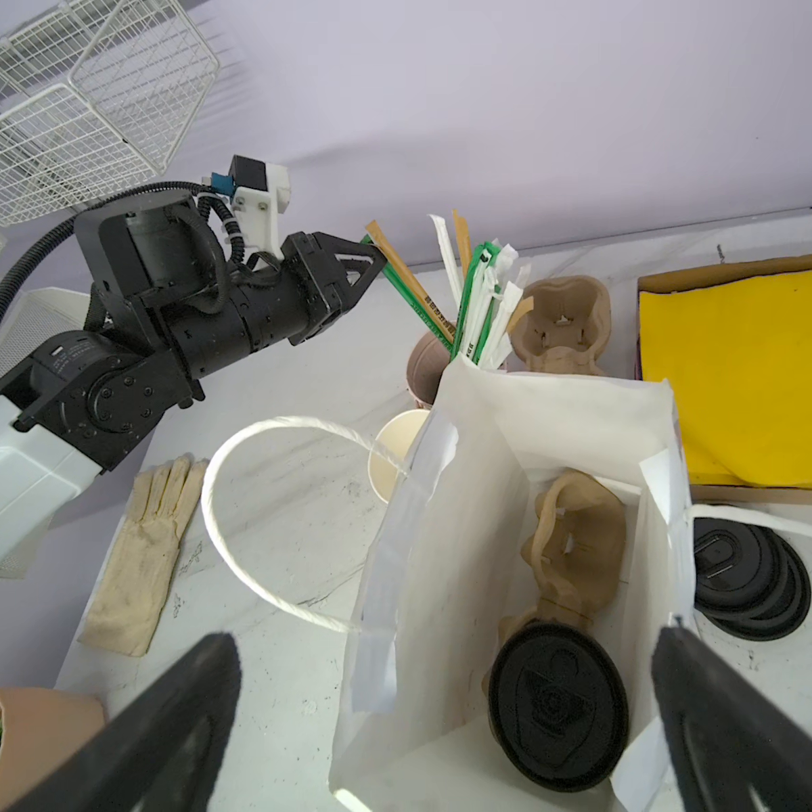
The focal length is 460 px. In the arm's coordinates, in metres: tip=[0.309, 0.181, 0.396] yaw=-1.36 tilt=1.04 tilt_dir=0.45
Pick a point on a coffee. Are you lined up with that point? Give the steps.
Coffee: at (558, 702)
Going straight down, the gripper lands at: (583, 664)
Gap right in the picture ≈ -0.019 m
Gap up in the picture ≈ -0.020 m
Picture right, in the arm's axes = (cos(yaw), sin(yaw)) = (cos(-1.36), sin(-1.36)) = (0.209, -0.978)
Picture up, in the arm's axes = (-sin(yaw), cos(yaw)) = (0.978, 0.209)
Move = gap right * picture right + gap up * picture up = -0.019 * (0.209, -0.978) + (-0.020) * (0.978, 0.209) = (-0.024, 0.014) m
New position = tip + move = (0.309, 0.181) + (-0.024, 0.014) = (0.285, 0.195) m
Length of the move = sqrt((-0.024)^2 + 0.014^2) = 0.028 m
Lined up (within 0.02 m)? 0.028 >= 0.02, so no
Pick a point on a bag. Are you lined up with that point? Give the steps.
Bag: at (501, 421)
Going straight down, the gripper lands at: (583, 664)
Gap right in the picture ≈ -0.030 m
Gap up in the picture ≈ 0.147 m
Picture right, in the arm's axes = (cos(yaw), sin(yaw)) = (cos(-1.36), sin(-1.36)) = (0.209, -0.978)
Picture up, in the arm's axes = (-sin(yaw), cos(yaw)) = (0.978, 0.209)
Move = gap right * picture right + gap up * picture up = -0.030 * (0.209, -0.978) + 0.147 * (0.978, 0.209) = (0.137, 0.060) m
New position = tip + move = (0.309, 0.181) + (0.137, 0.060) = (0.446, 0.241) m
Length of the move = sqrt(0.137^2 + 0.060^2) = 0.150 m
Lined up (within 0.02 m)? 0.150 >= 0.02, so no
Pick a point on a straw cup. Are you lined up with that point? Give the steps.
Straw cup: at (428, 366)
Going straight down, the gripper lands at: (583, 664)
Gap right in the picture ≈ -0.122 m
Gap up in the picture ≈ 0.263 m
Picture right, in the arm's axes = (cos(yaw), sin(yaw)) = (cos(-1.36), sin(-1.36)) = (0.209, -0.978)
Picture up, in the arm's axes = (-sin(yaw), cos(yaw)) = (0.978, 0.209)
Move = gap right * picture right + gap up * picture up = -0.122 * (0.209, -0.978) + 0.263 * (0.978, 0.209) = (0.232, 0.174) m
New position = tip + move = (0.309, 0.181) + (0.232, 0.174) = (0.541, 0.355) m
Length of the move = sqrt(0.232^2 + 0.174^2) = 0.290 m
Lined up (within 0.02 m)? 0.290 >= 0.02, so no
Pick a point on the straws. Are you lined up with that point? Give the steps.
Straws: at (477, 295)
Going straight down, the gripper lands at: (583, 664)
Gap right in the picture ≈ -0.037 m
Gap up in the picture ≈ 0.251 m
Picture right, in the arm's axes = (cos(yaw), sin(yaw)) = (cos(-1.36), sin(-1.36)) = (0.209, -0.978)
Picture up, in the arm's axes = (-sin(yaw), cos(yaw)) = (0.978, 0.209)
Move = gap right * picture right + gap up * picture up = -0.037 * (0.209, -0.978) + 0.251 * (0.978, 0.209) = (0.238, 0.089) m
New position = tip + move = (0.309, 0.181) + (0.238, 0.089) = (0.547, 0.270) m
Length of the move = sqrt(0.238^2 + 0.089^2) = 0.254 m
Lined up (within 0.02 m)? 0.254 >= 0.02, so no
